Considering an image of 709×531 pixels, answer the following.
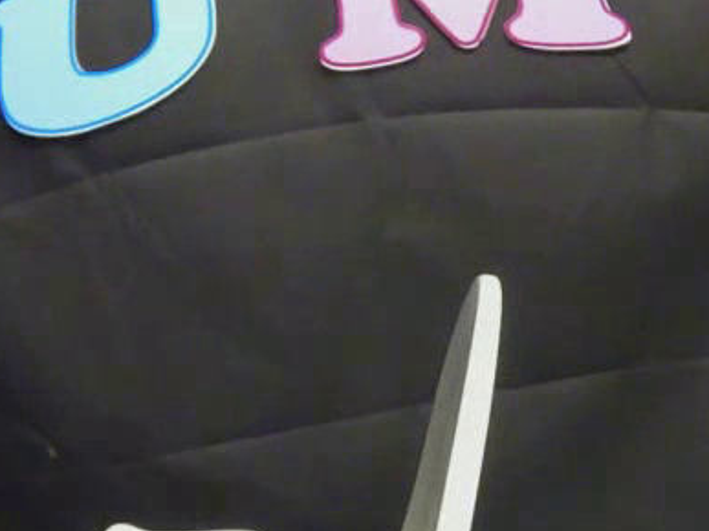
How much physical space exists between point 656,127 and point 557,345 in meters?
0.344

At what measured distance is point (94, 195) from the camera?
68.4 centimetres

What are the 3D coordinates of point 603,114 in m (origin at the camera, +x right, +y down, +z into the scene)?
(0.282, -0.227, 0.670)

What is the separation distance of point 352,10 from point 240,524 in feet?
2.468

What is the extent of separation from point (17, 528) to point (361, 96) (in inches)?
32.18

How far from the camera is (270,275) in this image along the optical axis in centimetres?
69.6

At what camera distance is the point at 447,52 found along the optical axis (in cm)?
66.9

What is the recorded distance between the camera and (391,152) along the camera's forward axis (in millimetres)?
684

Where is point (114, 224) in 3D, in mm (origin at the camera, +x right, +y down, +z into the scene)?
(-287, -73, 688)

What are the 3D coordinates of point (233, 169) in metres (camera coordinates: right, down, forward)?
(-0.141, -0.133, 0.688)

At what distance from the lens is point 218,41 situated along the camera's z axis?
0.672 m

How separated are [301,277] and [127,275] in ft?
0.694

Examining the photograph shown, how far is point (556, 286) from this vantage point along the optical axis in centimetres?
69.3

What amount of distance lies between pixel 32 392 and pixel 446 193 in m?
0.587

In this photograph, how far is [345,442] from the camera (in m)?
0.710

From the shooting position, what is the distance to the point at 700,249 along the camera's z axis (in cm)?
68.1

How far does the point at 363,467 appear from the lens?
0.713 meters

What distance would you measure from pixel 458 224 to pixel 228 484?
18.33 inches
